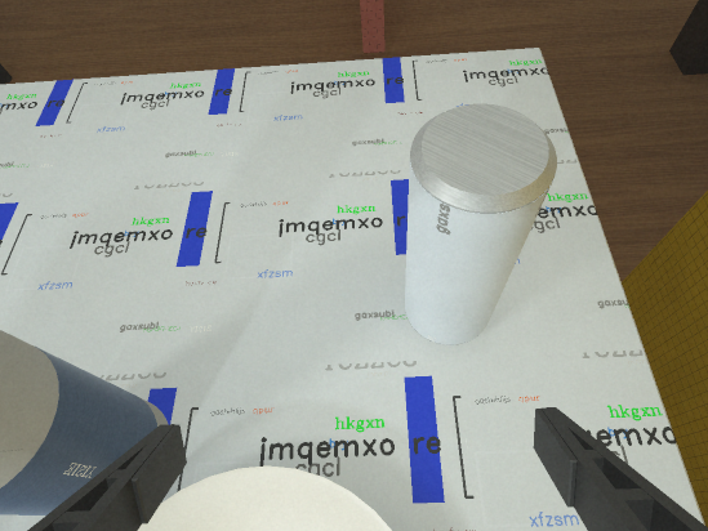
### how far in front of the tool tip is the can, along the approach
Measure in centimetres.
3.6

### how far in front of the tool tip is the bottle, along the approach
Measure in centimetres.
1.7

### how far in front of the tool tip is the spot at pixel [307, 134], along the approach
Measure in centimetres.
25.7

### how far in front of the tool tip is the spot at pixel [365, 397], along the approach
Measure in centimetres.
11.0

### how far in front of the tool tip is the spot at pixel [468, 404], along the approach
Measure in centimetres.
10.5

